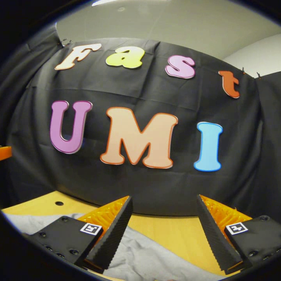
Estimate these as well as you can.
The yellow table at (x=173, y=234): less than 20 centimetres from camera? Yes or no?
No
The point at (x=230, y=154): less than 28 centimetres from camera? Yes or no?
No
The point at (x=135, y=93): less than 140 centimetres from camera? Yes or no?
Yes
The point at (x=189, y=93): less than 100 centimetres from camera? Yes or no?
Yes
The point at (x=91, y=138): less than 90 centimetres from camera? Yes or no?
Yes
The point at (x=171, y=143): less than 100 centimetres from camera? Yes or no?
Yes
